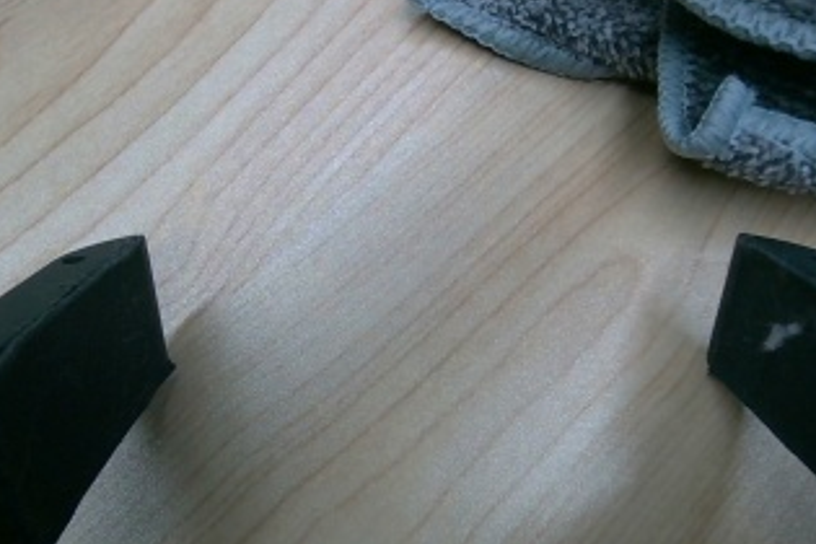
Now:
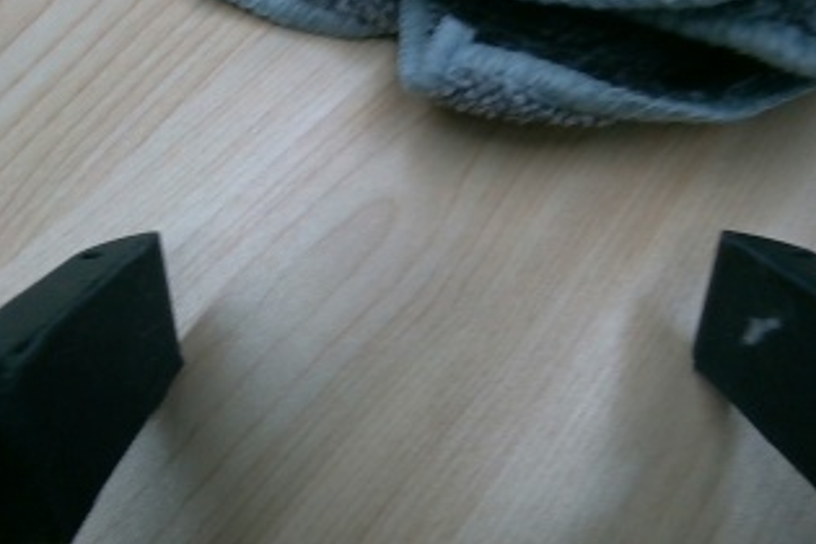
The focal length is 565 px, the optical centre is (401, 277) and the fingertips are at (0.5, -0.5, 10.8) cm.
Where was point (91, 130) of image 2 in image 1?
[312, 155]
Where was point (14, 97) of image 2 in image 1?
[227, 115]
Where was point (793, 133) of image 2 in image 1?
out of view
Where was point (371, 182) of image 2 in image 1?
[610, 236]
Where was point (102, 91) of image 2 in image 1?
[320, 115]
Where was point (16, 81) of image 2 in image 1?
[227, 99]
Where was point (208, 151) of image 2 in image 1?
[436, 187]
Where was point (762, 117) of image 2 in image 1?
out of view
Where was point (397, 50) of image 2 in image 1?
[651, 101]
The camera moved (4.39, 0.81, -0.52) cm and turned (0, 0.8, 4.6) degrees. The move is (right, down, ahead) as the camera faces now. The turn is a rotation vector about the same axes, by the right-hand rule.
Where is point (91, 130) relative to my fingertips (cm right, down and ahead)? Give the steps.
Same point in image 1: (312, 155)
Lens distortion: small
Corrected for the turn = (312, 155) rotated by (0, -0.8, -4.6) degrees = (294, 163)
Shift in x = 294 - 91 = 203 px
Pixels from centre = 294 - 401 = -107 px
Depth = (focal length · move right - pixels from centre · move ahead) / shift = (565 · 4.39 - (-107) · (-0.52)) / 203 = (2480.35 - 55.64) / 203 = 2424.71 / 203 = 11.9 cm
Right of the camera = (x - centre x) · depth / focal length = (91 - 401) · 11.9 / 565 = -6.5 cm
Down from the camera = (y - centre y) · depth / focal length = (130 - 277) · 11.9 / 565 = -3.1 cm
From the fingertips = (right, down, depth) - fingertips = (-6.5, -3.1, 11.9) - (0.5, -0.5, 10.8) = (-7.0, -2.6, 1.1) cm
Would closing now pinch that exact spot? no
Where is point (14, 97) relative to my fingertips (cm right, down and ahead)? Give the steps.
Same point in image 1: (227, 115)
Lens distortion: small
Corrected for the turn = (227, 115) rotated by (0, -0.8, -4.6) degrees = (206, 129)
Shift in x = 206 - 14 = 192 px
Pixels from centre = 206 - 401 = -195 px
Depth = (focal length · move right - pixels from centre · move ahead) / shift = (565 · 4.39 - (-195) · (-0.52)) / 192 = (2480.35 - 101.4) / 192 = 2378.95 / 192 = 12.4 cm
Right of the camera = (x - centre x) · depth / focal length = (14 - 401) · 12.4 / 565 = -8.5 cm
Down from the camera = (y - centre y) · depth / focal length = (97 - 277) · 12.4 / 565 = -4.0 cm
From the fingertips = (right, down, depth) - fingertips = (-8.5, -4.0, 12.4) - (0.5, -0.5, 10.8) = (-9.0, -3.5, 1.6) cm
Would closing now pinch that exact spot? no
